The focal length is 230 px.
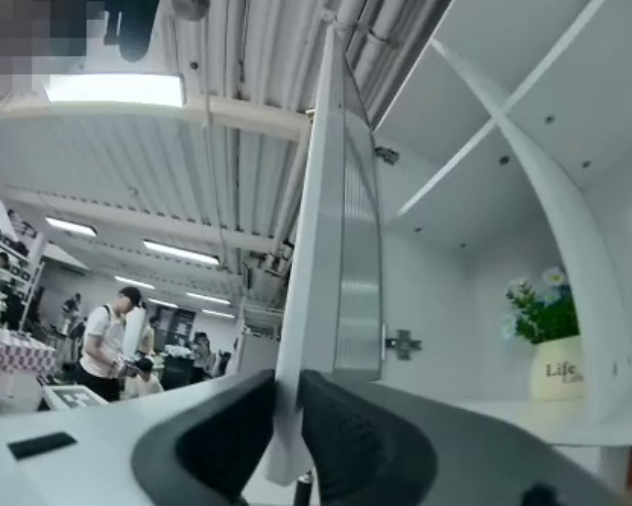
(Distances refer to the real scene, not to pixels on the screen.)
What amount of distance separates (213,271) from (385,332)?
398.9 centimetres

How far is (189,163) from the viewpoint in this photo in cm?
203.6

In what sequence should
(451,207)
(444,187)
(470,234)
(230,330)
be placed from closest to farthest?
1. (444,187)
2. (451,207)
3. (470,234)
4. (230,330)

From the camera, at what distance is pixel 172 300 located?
395.2 cm

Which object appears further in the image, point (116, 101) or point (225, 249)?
point (225, 249)

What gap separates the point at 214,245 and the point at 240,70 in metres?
2.675

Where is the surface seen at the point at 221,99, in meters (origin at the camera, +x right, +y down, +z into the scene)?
(-0.663, -1.127, 1.401)

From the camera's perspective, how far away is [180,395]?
6.6cm

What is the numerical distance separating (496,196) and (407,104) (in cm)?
32.7

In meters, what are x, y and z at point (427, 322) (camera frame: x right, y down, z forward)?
(0.204, 0.125, 0.391)

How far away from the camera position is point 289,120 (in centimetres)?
150.6

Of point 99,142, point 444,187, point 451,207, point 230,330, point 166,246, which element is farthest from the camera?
point 230,330

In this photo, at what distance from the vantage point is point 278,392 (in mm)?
101

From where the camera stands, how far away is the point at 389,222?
437 mm

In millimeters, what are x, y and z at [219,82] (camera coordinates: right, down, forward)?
(-648, -1212, 1314)

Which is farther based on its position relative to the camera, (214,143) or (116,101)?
(214,143)

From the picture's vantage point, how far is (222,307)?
4.130 m

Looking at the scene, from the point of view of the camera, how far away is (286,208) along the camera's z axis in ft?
6.401

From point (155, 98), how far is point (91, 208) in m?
2.987

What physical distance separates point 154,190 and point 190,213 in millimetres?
578

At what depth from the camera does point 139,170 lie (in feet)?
6.876

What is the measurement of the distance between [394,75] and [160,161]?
2.274m
